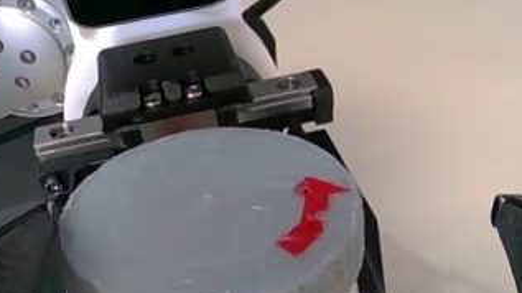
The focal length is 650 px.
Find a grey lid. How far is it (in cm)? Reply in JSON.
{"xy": [181, 274], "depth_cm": 8.8}
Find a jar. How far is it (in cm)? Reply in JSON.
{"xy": [214, 241], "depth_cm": 9.3}
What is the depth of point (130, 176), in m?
0.108
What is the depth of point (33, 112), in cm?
29.4
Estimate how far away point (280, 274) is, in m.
0.086
